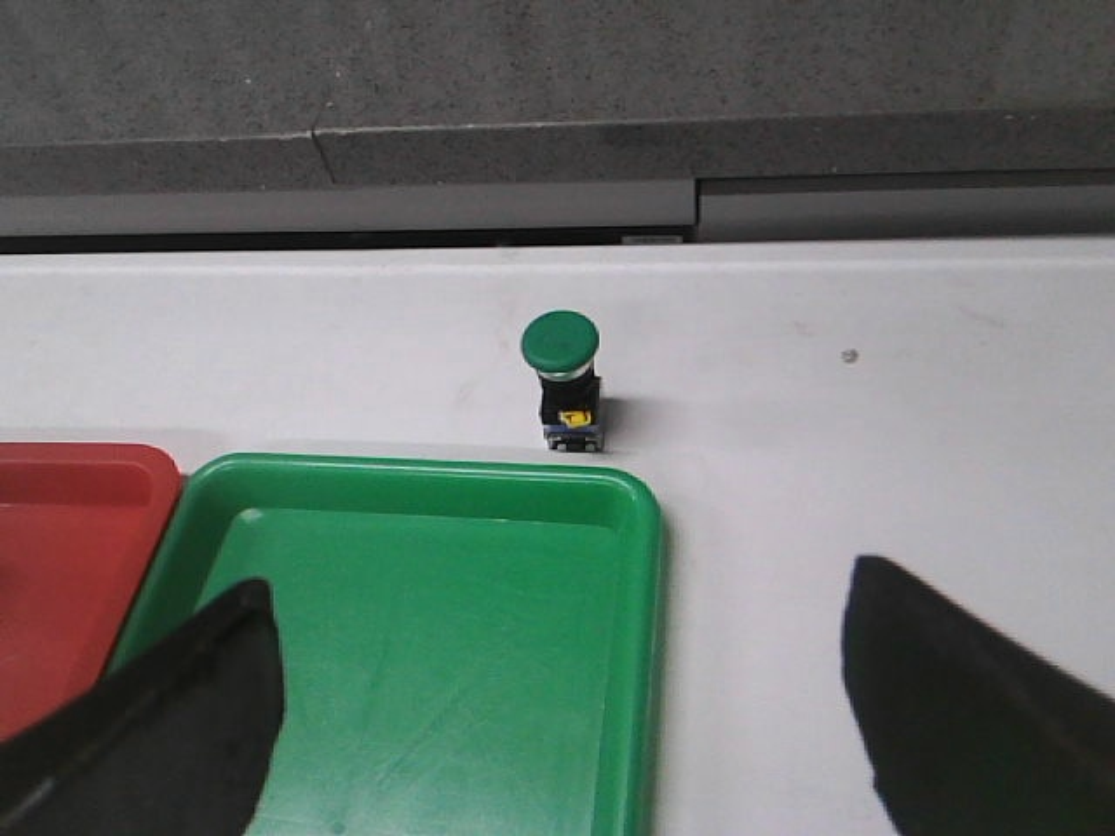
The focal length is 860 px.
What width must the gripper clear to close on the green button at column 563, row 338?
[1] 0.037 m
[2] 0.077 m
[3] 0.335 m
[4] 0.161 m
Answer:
1
